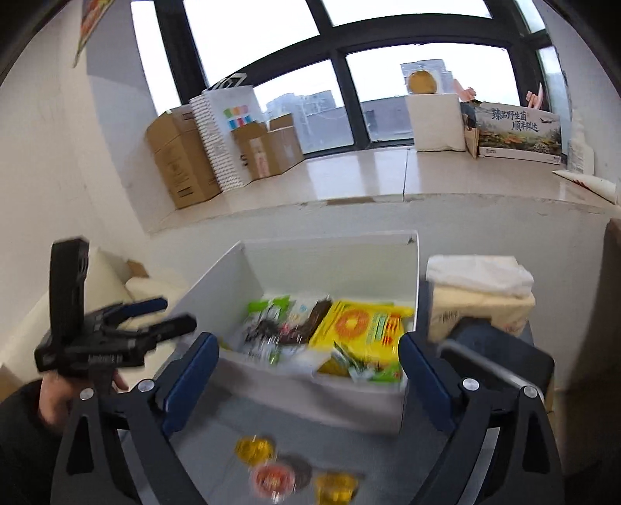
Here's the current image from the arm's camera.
Relative to the camera, the surface at (345, 89) sits at a depth of 74.9 cm.
The Euclidean distance from the surface at (412, 157) to the surface at (345, 89) measures 41.5 cm.
The estimated depth of the surface at (151, 184) from the camera is 79.5 cm.
When the surface at (370, 395) and the surface at (412, 157) are compared by distance to the camera, the closer is the surface at (370, 395).
Along the camera's viewing axis, the surface at (313, 93) is 82.1 cm out.
Between the surface at (483, 283) and the surface at (372, 128), the nearer to the camera turns out to be the surface at (483, 283).
